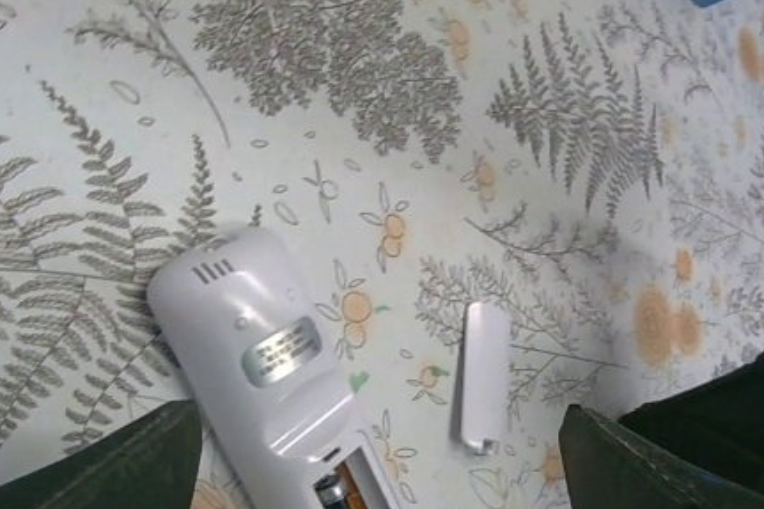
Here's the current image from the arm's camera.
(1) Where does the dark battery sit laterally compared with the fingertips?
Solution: It comes to 1.5 centimeters left.
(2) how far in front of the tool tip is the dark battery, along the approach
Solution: Close to 1.7 centimeters.
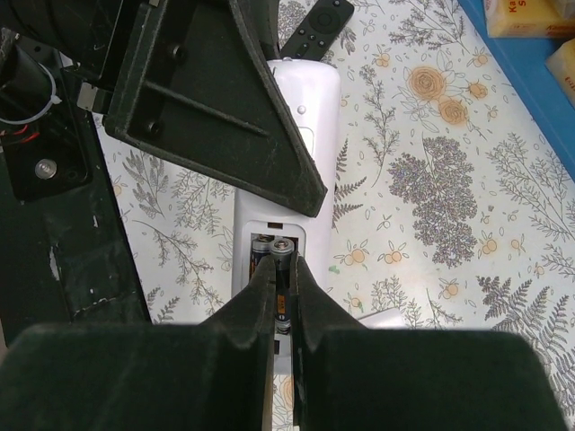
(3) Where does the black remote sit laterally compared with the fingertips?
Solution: It comes to 4.2 centimeters right.
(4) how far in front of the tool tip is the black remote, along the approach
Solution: Close to 31.4 centimeters.
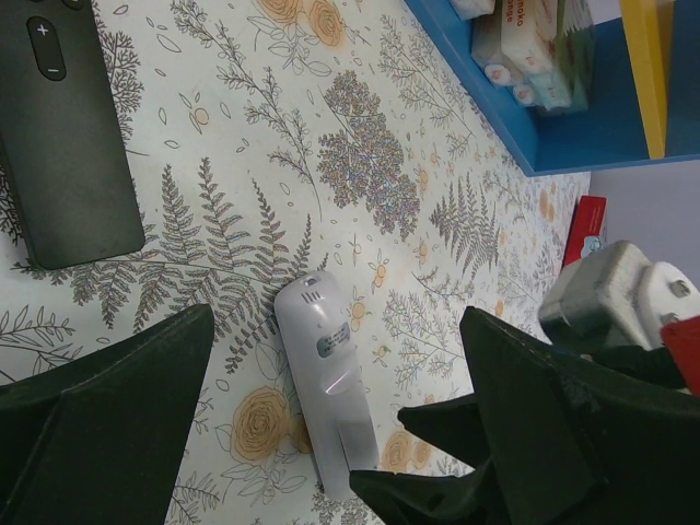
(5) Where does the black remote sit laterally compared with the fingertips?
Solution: It comes to 9.4 centimeters left.
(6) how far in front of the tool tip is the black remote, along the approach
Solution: Close to 3.8 centimeters.
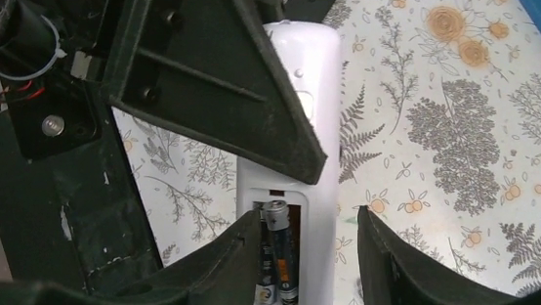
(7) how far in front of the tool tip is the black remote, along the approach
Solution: Close to 28.2 centimeters.
